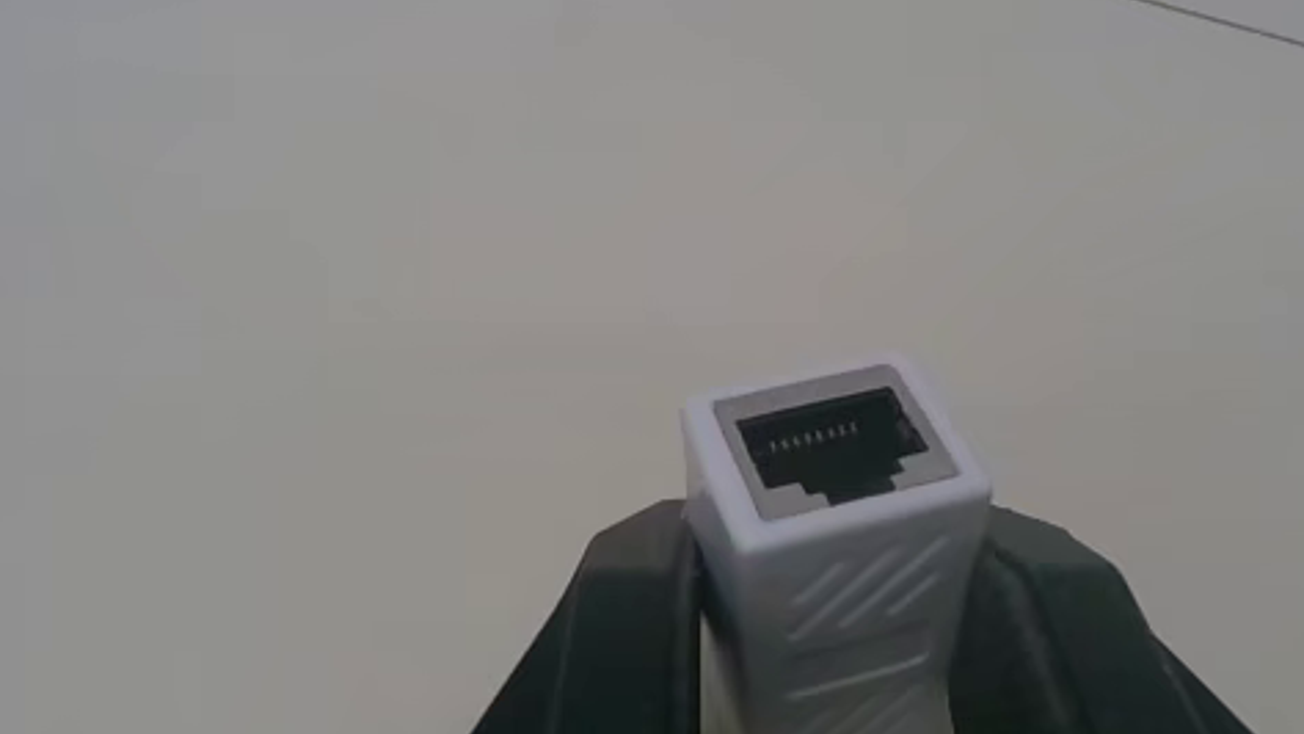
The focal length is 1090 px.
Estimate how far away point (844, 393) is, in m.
0.088
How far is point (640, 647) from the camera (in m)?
0.072
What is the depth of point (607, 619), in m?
0.075
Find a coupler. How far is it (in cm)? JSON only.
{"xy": [839, 531], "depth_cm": 7.9}
